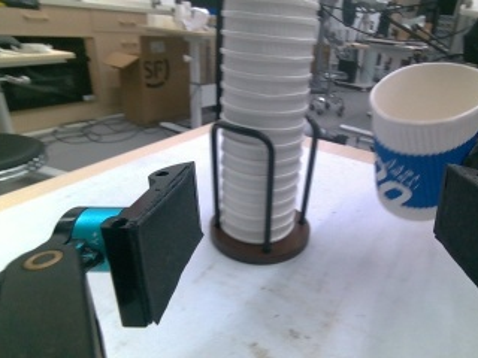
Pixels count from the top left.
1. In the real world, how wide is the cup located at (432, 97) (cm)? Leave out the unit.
6.5
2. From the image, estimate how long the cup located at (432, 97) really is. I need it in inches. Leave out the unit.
4.5
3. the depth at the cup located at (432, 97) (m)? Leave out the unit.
0.239
